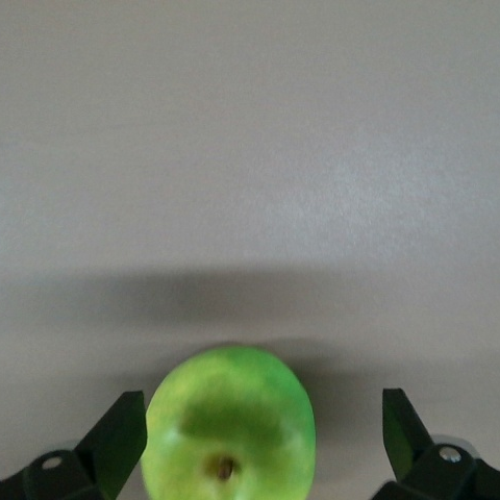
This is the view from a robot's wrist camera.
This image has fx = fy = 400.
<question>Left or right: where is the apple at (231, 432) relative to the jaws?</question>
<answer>Pretty sure it's left.</answer>
